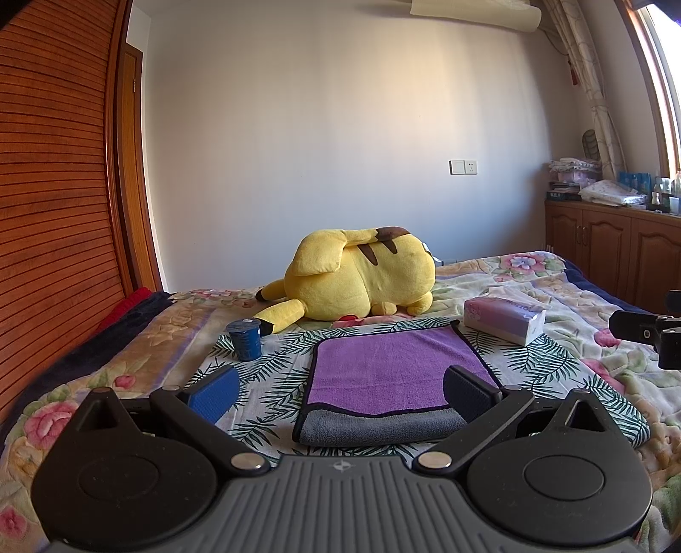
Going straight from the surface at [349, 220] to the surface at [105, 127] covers 1.35 m.
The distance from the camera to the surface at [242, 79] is 1.50 m.
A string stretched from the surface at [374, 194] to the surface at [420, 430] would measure 1.56 m.
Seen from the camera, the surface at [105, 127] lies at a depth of 0.66 m.
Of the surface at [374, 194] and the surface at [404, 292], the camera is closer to the surface at [404, 292].
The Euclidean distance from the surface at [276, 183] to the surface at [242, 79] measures 0.71 m.
